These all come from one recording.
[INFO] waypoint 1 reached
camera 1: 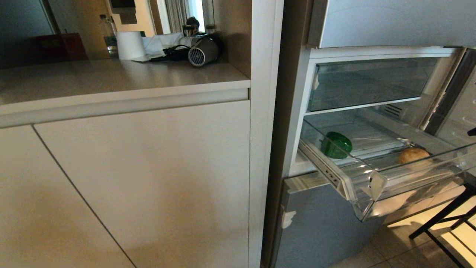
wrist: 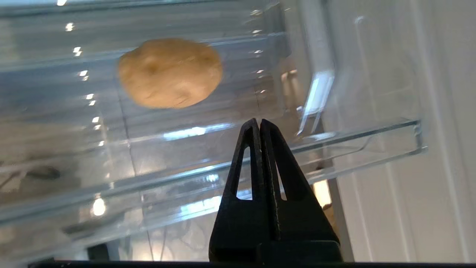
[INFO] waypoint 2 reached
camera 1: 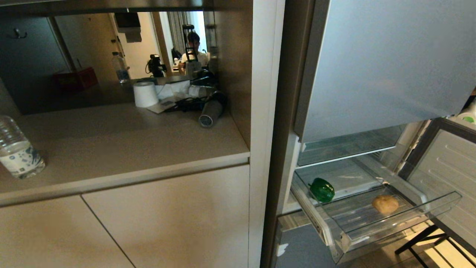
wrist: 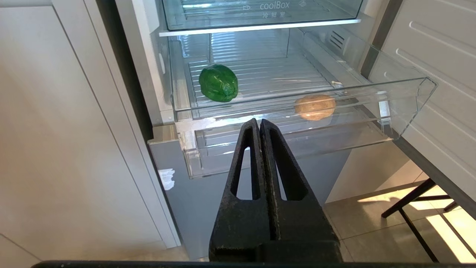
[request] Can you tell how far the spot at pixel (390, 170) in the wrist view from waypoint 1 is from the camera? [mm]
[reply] ~262 mm.
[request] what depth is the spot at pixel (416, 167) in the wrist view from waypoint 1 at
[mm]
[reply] ~234 mm.
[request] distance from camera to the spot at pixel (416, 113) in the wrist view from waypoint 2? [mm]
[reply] ~472 mm.
